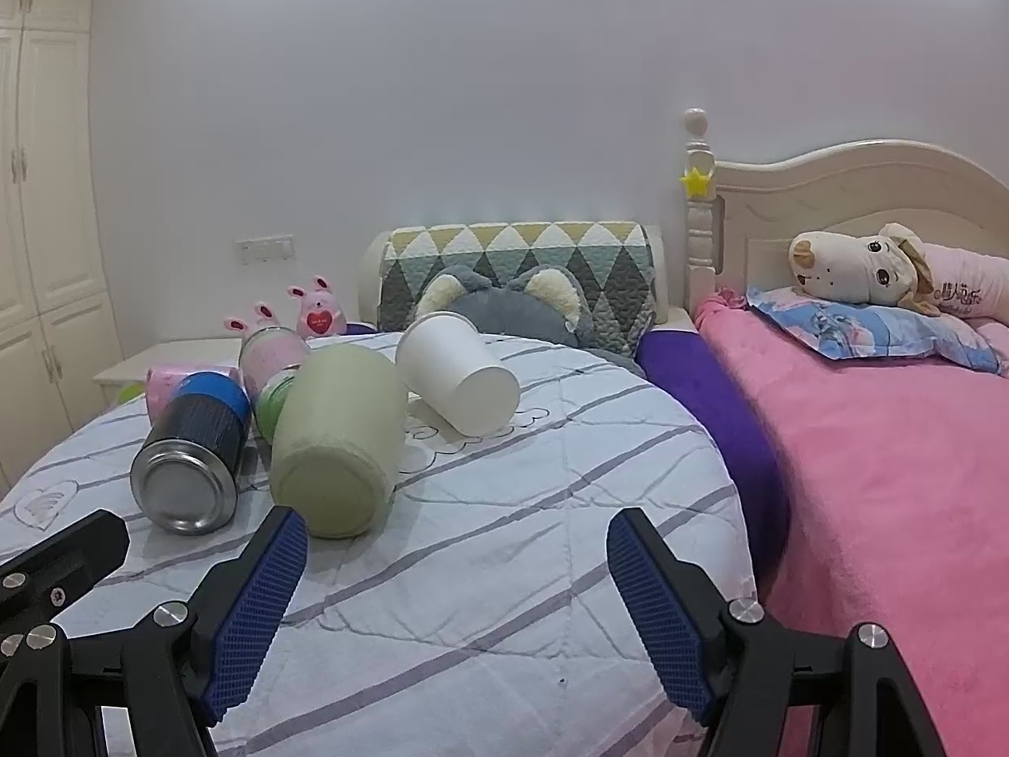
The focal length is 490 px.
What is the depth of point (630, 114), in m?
1.07
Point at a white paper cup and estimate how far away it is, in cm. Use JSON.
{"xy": [455, 371], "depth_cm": 32.4}
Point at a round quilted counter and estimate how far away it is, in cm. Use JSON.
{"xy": [504, 598], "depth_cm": 19.3}
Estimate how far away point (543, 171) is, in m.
1.19
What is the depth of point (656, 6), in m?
0.92
